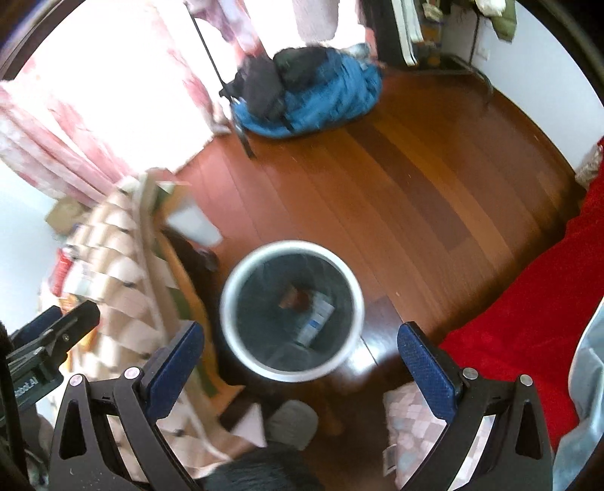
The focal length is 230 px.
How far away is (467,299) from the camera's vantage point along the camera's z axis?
1.854 feet

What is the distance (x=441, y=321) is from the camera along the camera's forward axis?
0.567 m

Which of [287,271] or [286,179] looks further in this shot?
[286,179]

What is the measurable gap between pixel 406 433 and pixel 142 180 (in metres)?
0.704

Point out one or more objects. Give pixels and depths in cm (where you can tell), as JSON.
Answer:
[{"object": "thin black pole", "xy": [224, 87], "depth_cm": 74.3}, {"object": "red cover", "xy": [529, 332]}, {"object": "bin", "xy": [293, 376], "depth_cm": 35.3}]

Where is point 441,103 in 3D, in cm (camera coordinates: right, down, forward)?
(71.2, -77.0, 82.0)

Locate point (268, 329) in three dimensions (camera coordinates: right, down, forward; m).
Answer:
(-0.076, 0.176, 0.543)

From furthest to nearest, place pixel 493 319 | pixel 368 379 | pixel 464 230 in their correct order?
pixel 464 230 → pixel 368 379 → pixel 493 319

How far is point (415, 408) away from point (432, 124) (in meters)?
1.051

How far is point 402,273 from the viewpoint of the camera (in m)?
0.635

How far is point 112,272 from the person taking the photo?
0.296m

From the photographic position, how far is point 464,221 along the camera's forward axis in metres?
0.638

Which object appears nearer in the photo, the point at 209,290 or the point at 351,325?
the point at 351,325

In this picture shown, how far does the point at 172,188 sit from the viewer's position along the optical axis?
52.1 cm

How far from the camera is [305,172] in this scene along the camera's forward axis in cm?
80.9

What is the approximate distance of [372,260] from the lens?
26.19 inches

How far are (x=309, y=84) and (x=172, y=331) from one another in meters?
0.836

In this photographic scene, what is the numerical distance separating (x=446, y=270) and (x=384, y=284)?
0.687 ft
